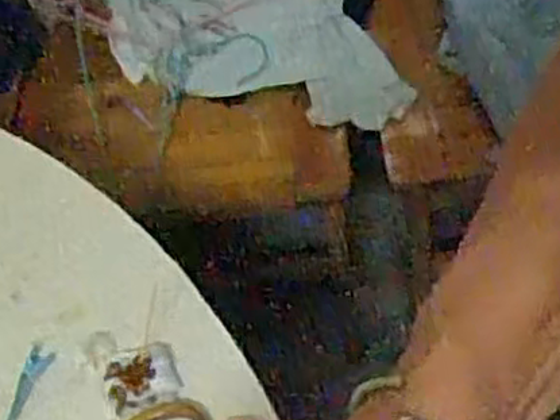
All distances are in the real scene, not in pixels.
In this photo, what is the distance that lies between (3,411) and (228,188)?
0.51 m

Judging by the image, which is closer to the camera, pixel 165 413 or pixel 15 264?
pixel 165 413

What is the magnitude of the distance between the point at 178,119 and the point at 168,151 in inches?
1.56

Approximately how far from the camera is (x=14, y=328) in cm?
56.5

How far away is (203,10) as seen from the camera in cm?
104.9

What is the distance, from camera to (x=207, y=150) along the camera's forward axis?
41.62 inches

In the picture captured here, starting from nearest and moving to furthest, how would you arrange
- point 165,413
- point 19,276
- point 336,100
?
1. point 165,413
2. point 19,276
3. point 336,100

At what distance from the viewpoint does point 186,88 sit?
3.415ft

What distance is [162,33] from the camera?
1.06m

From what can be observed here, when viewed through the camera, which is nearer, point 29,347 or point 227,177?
point 29,347

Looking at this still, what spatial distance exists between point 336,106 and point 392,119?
61mm

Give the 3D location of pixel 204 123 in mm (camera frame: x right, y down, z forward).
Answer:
(-85, -97, 1053)

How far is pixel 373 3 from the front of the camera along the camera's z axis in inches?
41.30

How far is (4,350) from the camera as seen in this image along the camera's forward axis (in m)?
0.56

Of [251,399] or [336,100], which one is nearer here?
[251,399]

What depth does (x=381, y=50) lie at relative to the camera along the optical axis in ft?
3.39

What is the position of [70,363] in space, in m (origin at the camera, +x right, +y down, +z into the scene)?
(-0.121, 0.089, 0.540)

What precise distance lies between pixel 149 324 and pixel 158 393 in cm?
4.8

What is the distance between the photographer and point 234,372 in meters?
0.53

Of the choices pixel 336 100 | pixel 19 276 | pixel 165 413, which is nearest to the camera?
pixel 165 413

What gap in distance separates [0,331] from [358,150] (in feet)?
1.78

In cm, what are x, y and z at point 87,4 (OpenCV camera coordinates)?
(-22.1, -23.5, 107.4)

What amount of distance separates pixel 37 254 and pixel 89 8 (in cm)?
55.0
